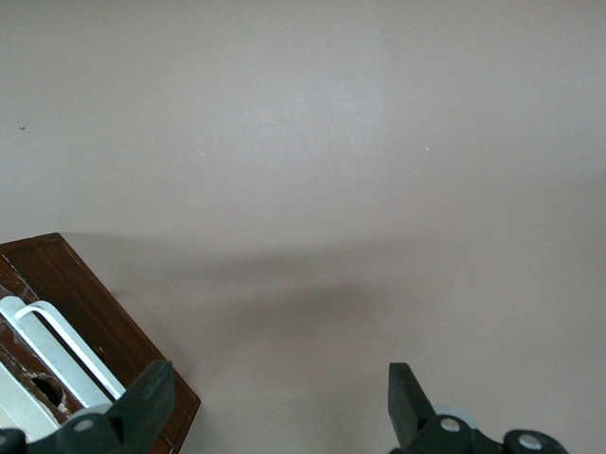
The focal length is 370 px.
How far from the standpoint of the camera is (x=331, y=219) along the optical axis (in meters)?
0.57

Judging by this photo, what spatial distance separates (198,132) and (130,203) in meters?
0.15

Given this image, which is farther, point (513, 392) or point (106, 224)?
point (513, 392)

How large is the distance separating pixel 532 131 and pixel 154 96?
0.57 m

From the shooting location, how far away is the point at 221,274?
586 millimetres

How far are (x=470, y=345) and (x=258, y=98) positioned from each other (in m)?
0.53

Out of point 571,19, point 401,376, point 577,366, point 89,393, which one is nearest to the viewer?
point 401,376

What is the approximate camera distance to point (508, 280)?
59.5cm

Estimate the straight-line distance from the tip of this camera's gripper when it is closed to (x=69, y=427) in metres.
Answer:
0.08

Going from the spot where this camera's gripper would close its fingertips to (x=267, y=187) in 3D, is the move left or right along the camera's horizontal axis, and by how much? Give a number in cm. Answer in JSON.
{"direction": "left", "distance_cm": 4.6}

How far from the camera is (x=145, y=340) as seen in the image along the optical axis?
589 millimetres

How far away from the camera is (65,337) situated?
42.6 cm

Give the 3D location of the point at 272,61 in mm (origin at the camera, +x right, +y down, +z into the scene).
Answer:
(-48, -247, 528)

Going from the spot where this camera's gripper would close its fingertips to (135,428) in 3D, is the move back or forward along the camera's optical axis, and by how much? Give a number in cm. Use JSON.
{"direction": "back", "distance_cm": 5.0}

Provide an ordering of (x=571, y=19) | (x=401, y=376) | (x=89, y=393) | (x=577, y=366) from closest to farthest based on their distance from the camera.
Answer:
(x=401, y=376), (x=89, y=393), (x=571, y=19), (x=577, y=366)

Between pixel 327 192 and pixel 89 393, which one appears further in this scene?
pixel 327 192

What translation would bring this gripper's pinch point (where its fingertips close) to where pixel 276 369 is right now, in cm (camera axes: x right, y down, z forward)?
(-3.8, 17.9, 45.4)

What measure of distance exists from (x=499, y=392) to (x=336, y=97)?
1.859 feet

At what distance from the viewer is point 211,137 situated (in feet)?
1.79

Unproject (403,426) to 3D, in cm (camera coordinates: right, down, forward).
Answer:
(3.4, 6.6, 12.5)

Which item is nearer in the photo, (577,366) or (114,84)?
(114,84)

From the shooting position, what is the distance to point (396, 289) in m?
0.59

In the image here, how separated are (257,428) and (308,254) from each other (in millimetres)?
326

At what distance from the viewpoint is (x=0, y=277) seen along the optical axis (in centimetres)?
42.6

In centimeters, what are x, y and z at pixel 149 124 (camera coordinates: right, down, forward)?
(-23.2, -16.0, 54.1)

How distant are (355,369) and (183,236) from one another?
1.178 feet

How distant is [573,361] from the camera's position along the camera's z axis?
62.4 cm
